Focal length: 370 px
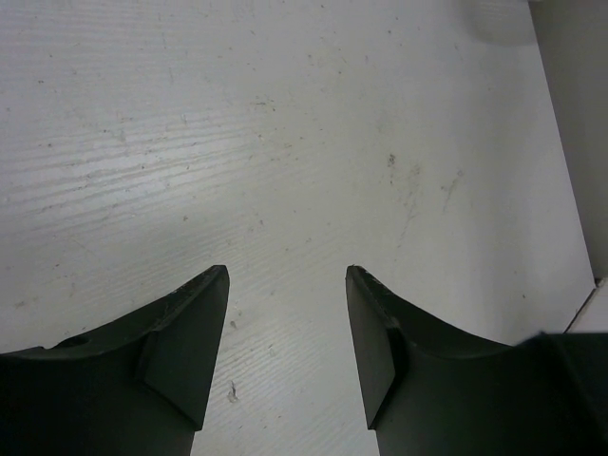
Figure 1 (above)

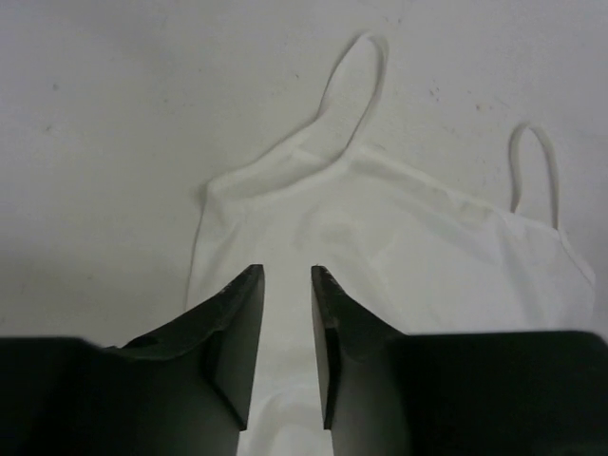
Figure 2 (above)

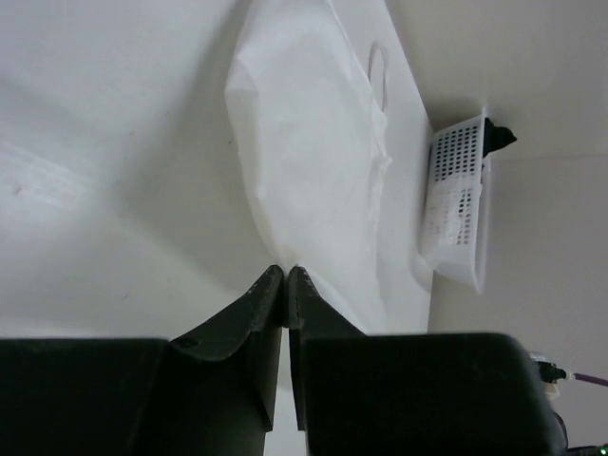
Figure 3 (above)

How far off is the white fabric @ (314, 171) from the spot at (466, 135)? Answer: Roughly 0.519 m in a straight line.
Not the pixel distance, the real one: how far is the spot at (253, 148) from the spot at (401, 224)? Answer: Straight line: 0.413 m.
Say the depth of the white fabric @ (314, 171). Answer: I'd say 0.349 m.
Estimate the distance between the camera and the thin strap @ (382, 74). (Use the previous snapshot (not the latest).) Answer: Approximately 0.269 m.
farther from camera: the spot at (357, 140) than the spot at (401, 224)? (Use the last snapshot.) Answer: No.
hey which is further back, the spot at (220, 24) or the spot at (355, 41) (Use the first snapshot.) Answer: The spot at (355, 41) is deeper.
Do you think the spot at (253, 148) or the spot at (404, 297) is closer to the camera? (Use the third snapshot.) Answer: The spot at (253, 148) is closer.
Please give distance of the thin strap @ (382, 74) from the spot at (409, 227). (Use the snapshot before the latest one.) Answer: Best guess: 0.113 m.
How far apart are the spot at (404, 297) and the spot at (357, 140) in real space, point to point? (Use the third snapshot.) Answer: I get 0.337 m.
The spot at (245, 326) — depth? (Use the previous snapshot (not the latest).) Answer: Approximately 0.109 m.
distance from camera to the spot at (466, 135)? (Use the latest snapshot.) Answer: Roughly 0.733 m.
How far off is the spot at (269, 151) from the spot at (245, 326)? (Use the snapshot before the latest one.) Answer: Straight line: 0.154 m.
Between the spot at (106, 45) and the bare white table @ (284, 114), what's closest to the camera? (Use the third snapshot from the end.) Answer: Pretty sure it's the spot at (106, 45).
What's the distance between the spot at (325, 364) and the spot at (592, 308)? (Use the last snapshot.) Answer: Straight line: 0.934 m.
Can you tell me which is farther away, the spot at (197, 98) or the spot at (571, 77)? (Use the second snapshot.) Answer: The spot at (571, 77) lies farther out.
